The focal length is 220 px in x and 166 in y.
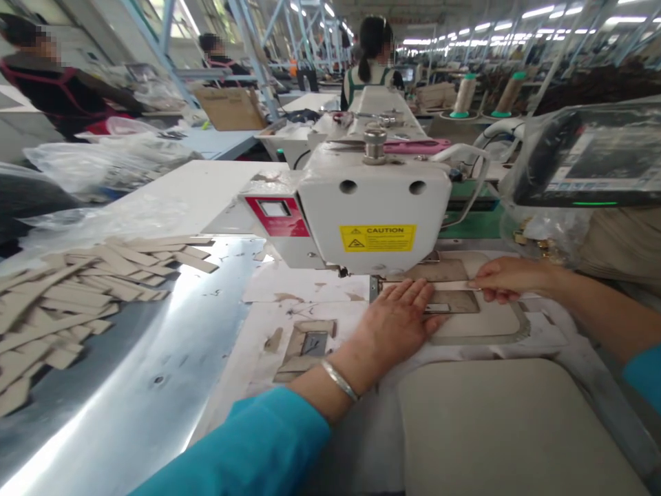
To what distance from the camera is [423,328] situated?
255 mm

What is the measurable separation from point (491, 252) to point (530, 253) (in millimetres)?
73

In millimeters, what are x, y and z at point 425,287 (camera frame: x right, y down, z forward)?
(146, 83, 315)

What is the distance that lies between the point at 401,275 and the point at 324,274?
134 mm

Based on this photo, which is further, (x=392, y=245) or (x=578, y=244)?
(x=578, y=244)

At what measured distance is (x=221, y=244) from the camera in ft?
1.668

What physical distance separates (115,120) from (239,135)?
84.6cm

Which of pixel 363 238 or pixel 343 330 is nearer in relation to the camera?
pixel 363 238

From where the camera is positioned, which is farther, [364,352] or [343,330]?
[343,330]

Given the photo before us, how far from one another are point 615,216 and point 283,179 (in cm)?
52.5

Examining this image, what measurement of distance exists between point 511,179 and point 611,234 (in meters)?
0.255

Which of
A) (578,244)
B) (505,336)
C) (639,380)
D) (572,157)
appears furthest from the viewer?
(578,244)

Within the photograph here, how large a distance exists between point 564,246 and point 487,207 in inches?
7.88

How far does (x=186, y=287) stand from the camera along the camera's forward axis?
1.386 ft

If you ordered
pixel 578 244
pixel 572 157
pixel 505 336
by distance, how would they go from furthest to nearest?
pixel 578 244 → pixel 505 336 → pixel 572 157

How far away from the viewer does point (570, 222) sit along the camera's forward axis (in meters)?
0.304

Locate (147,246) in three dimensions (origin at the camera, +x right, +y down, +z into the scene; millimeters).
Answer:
(-352, -2, 530)

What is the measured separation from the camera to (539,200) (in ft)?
0.772

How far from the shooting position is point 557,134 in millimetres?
183

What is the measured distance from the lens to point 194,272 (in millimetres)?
448

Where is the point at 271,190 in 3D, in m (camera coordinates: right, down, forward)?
(-0.040, -0.055, 0.173)

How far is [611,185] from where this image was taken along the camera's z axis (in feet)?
0.680

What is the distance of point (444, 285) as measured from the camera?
12.71 inches
